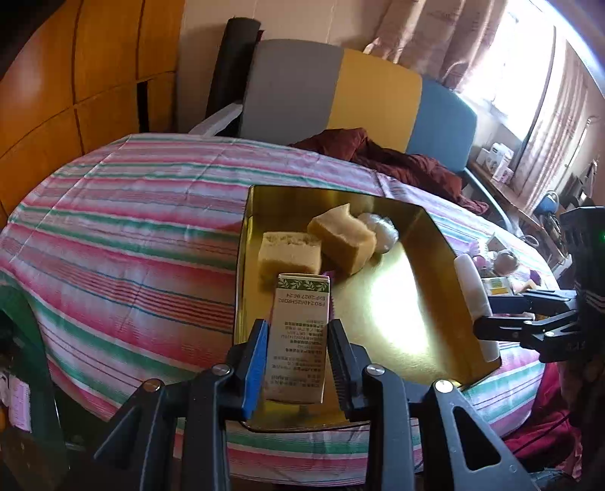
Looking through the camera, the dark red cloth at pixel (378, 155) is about 610 mm away.
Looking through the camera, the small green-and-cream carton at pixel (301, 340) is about 114 mm away.
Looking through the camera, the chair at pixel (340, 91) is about 765 mm away.
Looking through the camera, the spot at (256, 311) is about 232 mm away.
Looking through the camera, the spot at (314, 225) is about 277 mm away.
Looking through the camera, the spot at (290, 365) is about 107 mm away.
